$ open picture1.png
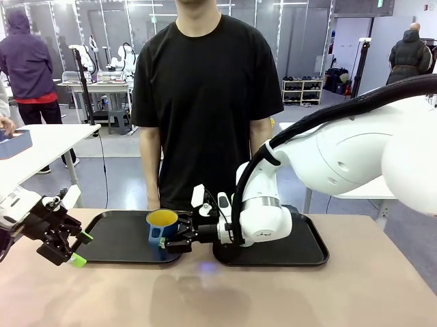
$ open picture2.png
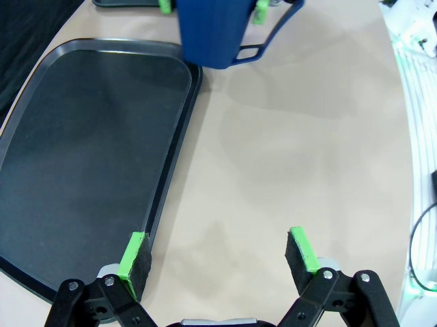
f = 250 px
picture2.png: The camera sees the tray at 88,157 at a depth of 10.1 inches.
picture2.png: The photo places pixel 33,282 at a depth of 8.1 inches.
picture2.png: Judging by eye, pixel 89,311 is 3.3 inches from the camera.
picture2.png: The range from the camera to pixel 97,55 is 11.9 inches.
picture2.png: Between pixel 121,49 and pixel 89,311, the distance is 12.8 inches.
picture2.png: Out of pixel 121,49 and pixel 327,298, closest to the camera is pixel 327,298.
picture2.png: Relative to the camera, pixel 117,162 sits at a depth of 10.1 inches.
